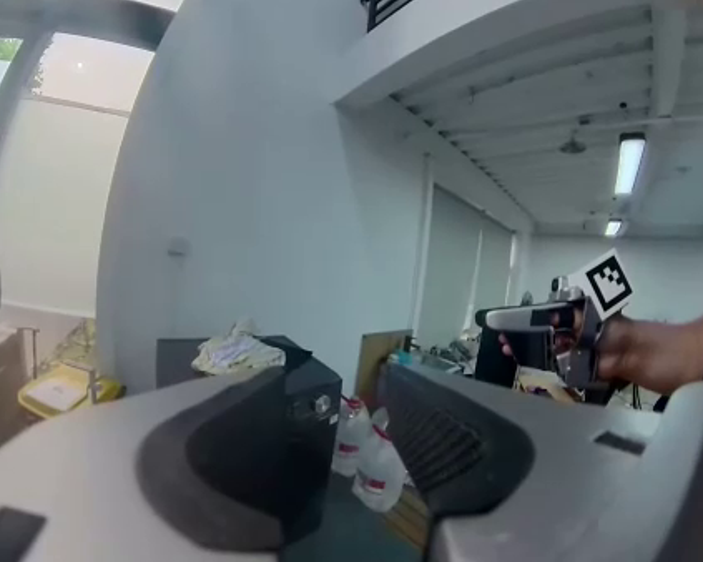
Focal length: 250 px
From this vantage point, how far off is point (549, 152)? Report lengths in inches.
About 83.2 inches.
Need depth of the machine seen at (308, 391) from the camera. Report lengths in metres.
About 0.782 metres.
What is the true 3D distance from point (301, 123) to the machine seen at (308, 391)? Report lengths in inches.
About 59.0 inches.
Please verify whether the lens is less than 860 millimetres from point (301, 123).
No.
